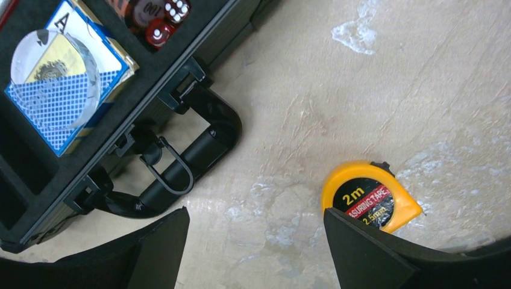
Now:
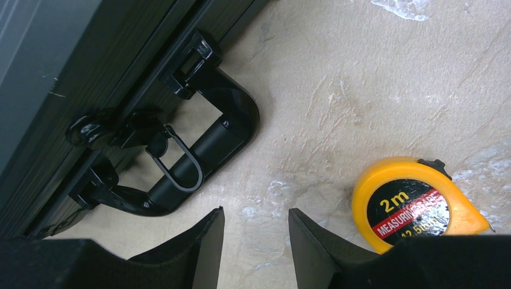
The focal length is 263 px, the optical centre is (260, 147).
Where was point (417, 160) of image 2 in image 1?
[370, 162]
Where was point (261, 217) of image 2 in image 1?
[245, 215]
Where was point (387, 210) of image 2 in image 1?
[348, 203]
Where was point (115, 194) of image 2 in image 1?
[110, 199]
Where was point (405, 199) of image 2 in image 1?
[361, 193]
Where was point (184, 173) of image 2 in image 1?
[174, 177]
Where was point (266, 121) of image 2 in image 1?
[247, 132]
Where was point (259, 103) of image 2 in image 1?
[242, 116]
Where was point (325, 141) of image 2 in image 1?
[298, 149]
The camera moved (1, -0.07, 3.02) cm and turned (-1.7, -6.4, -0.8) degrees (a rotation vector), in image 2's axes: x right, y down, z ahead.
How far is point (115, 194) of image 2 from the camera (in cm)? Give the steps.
In image 1: (110, 199)
Lens distortion: small
With the camera's turn undone = (110, 199) rotated by (1.7, 6.4, 0.8) degrees = (147, 187)
Parallax in x = 147 − 115 = 32 px
Pixels from centre = 147 − 260 = -113 px
Depth = (focal length × move right − pixels from centre × move ahead) ÷ parallax = (263 × 1 − (-113) × 3.02) ÷ 32 = (263 − (-341.26)) ÷ 32 = 604.26 ÷ 32 = 18.9 cm
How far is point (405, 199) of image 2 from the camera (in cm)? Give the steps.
In image 1: (361, 193)
Lens distortion: small
With the camera's turn undone = (361, 193) rotated by (1.7, 6.4, 0.8) degrees = (395, 189)
Parallax in x = 395 − 405 = -10 px
Pixels from centre = 395 − 260 = 135 px
Depth = (focal length × move right − pixels from centre × move ahead) ÷ parallax = (263 × 1 − 135 × 3.02) ÷ (-10) = (263 − 407.7) ÷ (-10) = -144.7 ÷ (-10) = 14.5 cm
